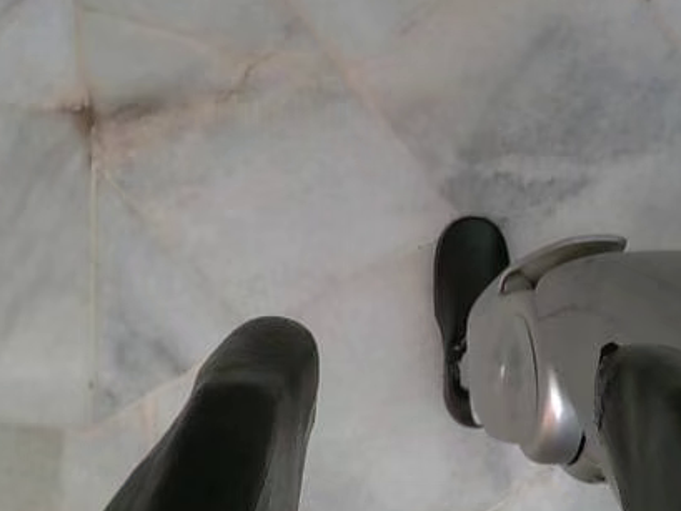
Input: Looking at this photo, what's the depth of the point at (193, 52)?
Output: Maybe 656 mm.
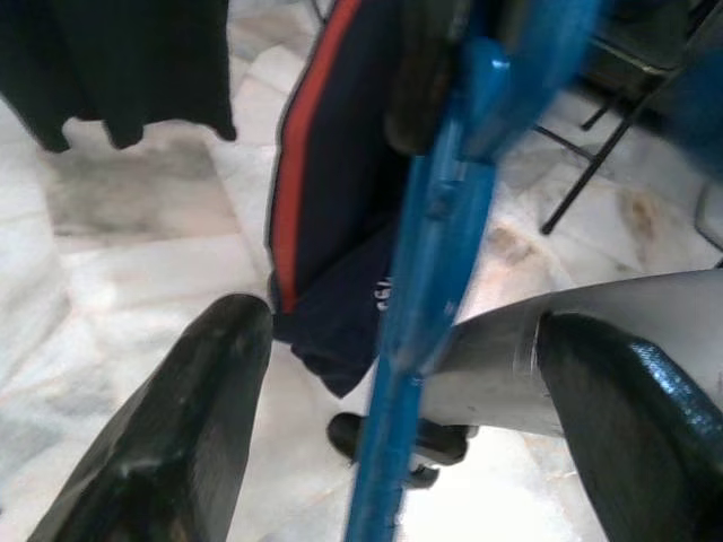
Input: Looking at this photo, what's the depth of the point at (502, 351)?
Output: Maybe 330 mm.
